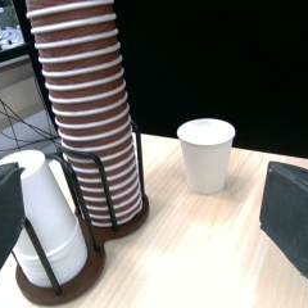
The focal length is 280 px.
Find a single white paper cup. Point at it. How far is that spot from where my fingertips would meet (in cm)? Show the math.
Where the fingertips would meet: pixel (144, 172), depth ≈ 11.4 cm
Single white paper cup: pixel (205, 154), depth ≈ 35.9 cm
Ahead = object depth − fingertip depth = 35.9 − 11.4 = 24.5 cm
Right of the fingertips ≈ 10.0 cm
Down from the fingertips ≈ -0.7 cm
Total distance = √(ahead² + right² + down²) = √(24.5² + 10.0² + (-0.7)²) = 26.5 cm
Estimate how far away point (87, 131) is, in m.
0.30
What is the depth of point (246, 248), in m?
0.31
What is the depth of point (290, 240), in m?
0.08
